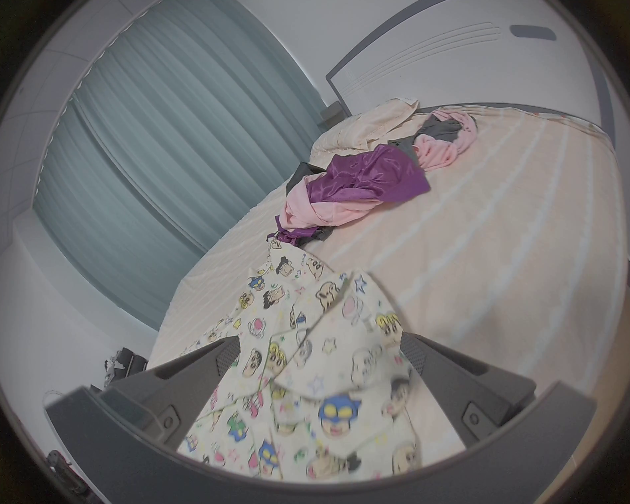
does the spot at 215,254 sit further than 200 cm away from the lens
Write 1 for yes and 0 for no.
0
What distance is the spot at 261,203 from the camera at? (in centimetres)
about 110.0 cm
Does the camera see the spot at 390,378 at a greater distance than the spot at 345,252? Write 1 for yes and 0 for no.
0
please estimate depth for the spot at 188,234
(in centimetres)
about 137.0 cm
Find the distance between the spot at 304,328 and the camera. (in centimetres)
about 23.9 cm
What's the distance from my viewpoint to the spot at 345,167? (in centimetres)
about 38.0 cm
